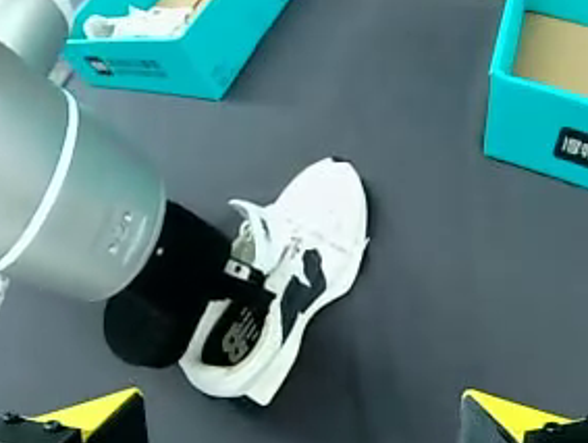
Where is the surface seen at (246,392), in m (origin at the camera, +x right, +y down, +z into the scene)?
(-0.047, 0.163, 0.396)

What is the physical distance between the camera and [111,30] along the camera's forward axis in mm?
709

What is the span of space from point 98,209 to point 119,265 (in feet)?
0.12

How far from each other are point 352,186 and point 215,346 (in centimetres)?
22.5

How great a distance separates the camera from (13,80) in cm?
14.4

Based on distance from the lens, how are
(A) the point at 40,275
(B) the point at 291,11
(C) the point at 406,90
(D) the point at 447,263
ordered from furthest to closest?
1. (B) the point at 291,11
2. (C) the point at 406,90
3. (D) the point at 447,263
4. (A) the point at 40,275

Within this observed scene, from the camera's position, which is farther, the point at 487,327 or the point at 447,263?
the point at 447,263

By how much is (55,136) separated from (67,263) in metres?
0.06

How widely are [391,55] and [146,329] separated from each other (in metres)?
0.51

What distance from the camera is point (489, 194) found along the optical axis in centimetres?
46.5

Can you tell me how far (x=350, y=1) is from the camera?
680 mm

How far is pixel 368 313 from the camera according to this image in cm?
45.3

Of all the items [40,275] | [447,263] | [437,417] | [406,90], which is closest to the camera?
[40,275]

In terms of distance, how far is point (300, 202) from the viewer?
19.09 inches

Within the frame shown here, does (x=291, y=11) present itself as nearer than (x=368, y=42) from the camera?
No

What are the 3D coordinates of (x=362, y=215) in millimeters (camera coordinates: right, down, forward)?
(74, -7, 471)

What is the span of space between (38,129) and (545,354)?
0.45m

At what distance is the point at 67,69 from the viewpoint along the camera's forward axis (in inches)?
35.36

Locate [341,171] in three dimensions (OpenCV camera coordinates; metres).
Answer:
(0.053, -0.056, 0.482)

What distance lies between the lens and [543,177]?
452 millimetres

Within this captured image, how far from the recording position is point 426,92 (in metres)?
0.55

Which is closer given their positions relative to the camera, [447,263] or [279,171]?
[447,263]

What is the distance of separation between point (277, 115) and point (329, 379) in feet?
1.20
